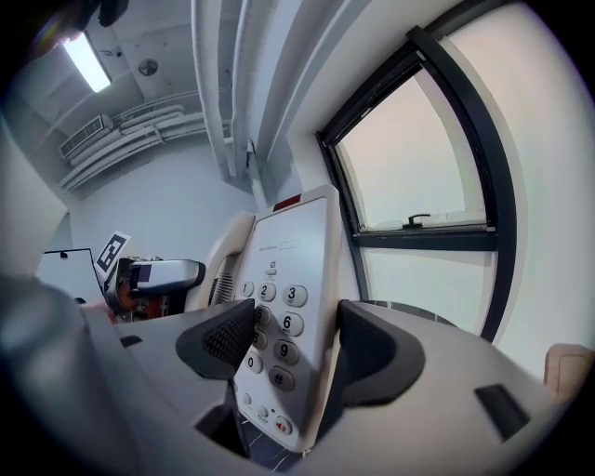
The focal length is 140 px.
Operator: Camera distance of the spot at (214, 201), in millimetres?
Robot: approximately 1655 millimetres
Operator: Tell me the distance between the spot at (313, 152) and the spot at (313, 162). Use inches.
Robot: approximately 3.4 inches
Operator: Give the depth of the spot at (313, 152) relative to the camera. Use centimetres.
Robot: approximately 98.1 centimetres
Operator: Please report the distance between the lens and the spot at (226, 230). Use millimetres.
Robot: approximately 128 millimetres
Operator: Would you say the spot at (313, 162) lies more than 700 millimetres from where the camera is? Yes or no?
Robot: yes
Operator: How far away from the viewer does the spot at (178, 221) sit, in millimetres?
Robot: approximately 1468 millimetres
